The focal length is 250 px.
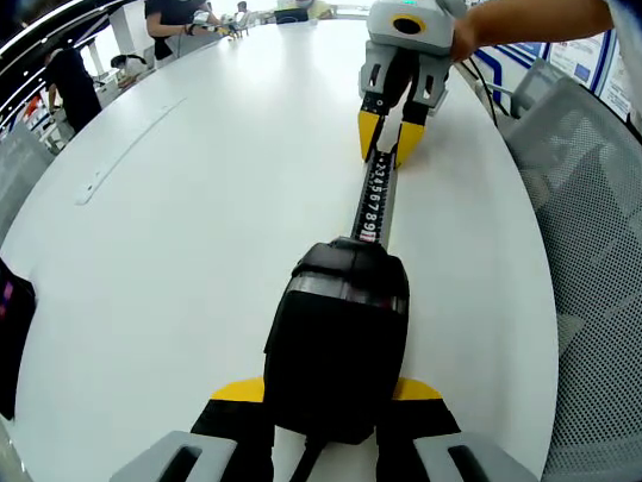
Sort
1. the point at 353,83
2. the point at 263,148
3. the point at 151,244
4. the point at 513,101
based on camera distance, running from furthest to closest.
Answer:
1. the point at 513,101
2. the point at 353,83
3. the point at 263,148
4. the point at 151,244

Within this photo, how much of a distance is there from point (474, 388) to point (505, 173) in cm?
24.3

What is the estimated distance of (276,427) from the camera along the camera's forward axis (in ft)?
0.379

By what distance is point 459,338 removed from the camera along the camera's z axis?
0.139m

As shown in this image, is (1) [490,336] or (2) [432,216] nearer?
(1) [490,336]

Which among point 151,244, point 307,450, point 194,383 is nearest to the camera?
point 307,450

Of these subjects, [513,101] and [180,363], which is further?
[513,101]

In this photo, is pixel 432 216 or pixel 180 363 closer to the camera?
pixel 180 363

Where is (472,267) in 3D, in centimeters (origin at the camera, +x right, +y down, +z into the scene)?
(11.6, 1.8, 16.8)

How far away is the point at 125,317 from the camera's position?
0.519 ft

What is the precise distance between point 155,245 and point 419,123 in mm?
272

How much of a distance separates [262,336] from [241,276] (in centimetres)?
4.7

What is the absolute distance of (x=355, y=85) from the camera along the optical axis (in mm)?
367

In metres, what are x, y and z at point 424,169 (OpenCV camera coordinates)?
(0.103, -0.074, 0.233)

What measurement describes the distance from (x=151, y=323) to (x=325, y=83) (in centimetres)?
41.9

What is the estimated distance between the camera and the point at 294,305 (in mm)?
68

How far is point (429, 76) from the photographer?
0.629ft

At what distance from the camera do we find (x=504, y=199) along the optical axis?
0.209 m

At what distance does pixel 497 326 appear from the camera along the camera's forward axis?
14.0cm

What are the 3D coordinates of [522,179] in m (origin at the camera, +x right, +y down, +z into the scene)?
(0.266, -0.090, 0.250)

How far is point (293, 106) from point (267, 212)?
20.4cm

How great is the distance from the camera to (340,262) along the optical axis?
0.247 feet
